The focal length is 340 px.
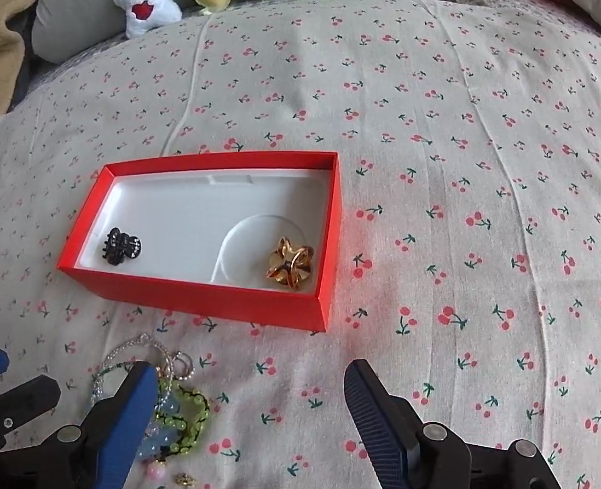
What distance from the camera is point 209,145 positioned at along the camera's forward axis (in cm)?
27.9

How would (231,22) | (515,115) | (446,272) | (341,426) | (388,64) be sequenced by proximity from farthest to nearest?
1. (231,22)
2. (388,64)
3. (515,115)
4. (446,272)
5. (341,426)

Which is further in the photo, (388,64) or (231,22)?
(231,22)

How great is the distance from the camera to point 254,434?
0.164 m

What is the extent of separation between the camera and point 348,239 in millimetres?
224

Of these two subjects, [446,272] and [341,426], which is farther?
[446,272]

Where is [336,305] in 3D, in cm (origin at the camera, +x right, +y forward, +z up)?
(2.2, 20.3, -3.7)

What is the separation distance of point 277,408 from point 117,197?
7.47 inches

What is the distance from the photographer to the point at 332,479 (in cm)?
14.5

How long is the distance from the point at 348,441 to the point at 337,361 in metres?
0.046

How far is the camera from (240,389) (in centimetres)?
17.9

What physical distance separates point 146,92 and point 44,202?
18.0 cm

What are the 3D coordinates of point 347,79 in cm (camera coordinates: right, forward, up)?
(5.0, 30.1, 16.1)

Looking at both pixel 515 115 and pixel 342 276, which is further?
pixel 515 115

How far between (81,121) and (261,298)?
1.263 ft

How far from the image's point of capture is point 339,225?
0.214 meters

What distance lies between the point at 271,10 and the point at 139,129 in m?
0.228

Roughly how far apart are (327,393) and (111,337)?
158 mm

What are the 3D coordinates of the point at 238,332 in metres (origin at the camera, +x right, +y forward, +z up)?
(-0.038, 0.201, -0.055)

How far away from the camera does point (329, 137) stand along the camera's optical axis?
0.853 ft

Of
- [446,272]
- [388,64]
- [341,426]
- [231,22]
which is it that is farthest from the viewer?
[231,22]

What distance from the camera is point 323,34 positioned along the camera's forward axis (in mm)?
322

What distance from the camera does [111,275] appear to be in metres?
0.173
